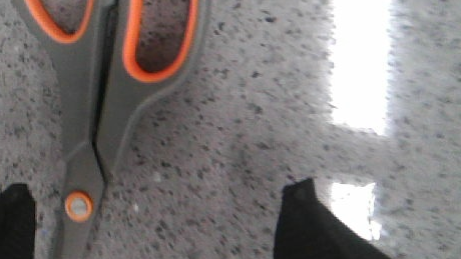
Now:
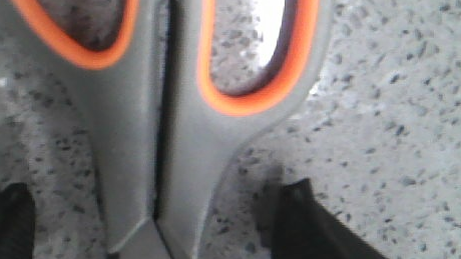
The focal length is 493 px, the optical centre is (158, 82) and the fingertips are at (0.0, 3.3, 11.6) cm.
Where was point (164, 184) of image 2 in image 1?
[100, 122]
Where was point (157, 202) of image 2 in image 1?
[96, 134]
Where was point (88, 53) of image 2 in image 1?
[63, 34]
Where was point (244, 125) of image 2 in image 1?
[151, 90]
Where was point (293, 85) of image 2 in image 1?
[181, 65]
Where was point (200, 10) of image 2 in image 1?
[128, 14]
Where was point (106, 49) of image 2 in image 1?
[74, 33]
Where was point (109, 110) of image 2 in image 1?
[71, 70]
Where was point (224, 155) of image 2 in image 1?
[137, 108]
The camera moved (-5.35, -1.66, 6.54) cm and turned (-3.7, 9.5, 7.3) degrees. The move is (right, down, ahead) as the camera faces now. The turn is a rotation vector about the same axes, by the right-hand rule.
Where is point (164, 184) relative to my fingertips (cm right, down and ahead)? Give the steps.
Same point in image 1: (100, 122)
Lens distortion: small
Corrected for the turn = (100, 122) rotated by (3.7, -9.5, -7.3) degrees = (19, 103)
Shift in x = 19 - 164 = -145 px
Pixels from centre = 19 - 158 = -139 px
Depth = (focal length × move right - pixels from centre × move ahead) / shift = (493 × (-5.35) - (-139) × 6.54) / (-145) = (-2637.55 - (-909.06)) / (-145) = -1728.49 / (-145) = 11.9 cm
Right of the camera = (x - centre x) × depth / focal length = (164 - 158) × 11.9 / 493 = 0.1 cm
Down from the camera = (y - centre y) × depth / focal length = (184 - 82) × 11.9 / 493 = 2.5 cm
Offset = (right, down, depth) - fingertips = (0.1, 2.5, 11.9) - (0.0, 3.3, 11.6) = (0.1, -0.8, 0.3) cm
Between the fingers? maybe
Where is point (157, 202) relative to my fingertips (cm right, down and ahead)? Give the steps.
Same point in image 1: (96, 134)
Lens distortion: small
Corrected for the turn = (96, 134) rotated by (3.7, -9.5, -7.3) degrees = (17, 116)
Shift in x = 17 - 157 = -140 px
Pixels from centre = 17 - 158 = -141 px
Depth = (focal length × move right - pixels from centre × move ahead) / shift = (493 × (-5.35) - (-141) × 6.54) / (-140) = (-2637.55 - (-922.14)) / (-140) = -1715.41 / (-140) = 12.3 cm
Right of the camera = (x - centre x) × depth / focal length = (157 - 158) × 12.3 / 493 = 0.0 cm
Down from the camera = (y - centre y) × depth / focal length = (202 - 82) × 12.3 / 493 = 3.0 cm
Offset = (right, down, depth) - fingertips = (0.0, 3.0, 12.3) - (0.0, 3.3, 11.6) = (0.0, -0.3, 0.7) cm
Between the fingers? maybe
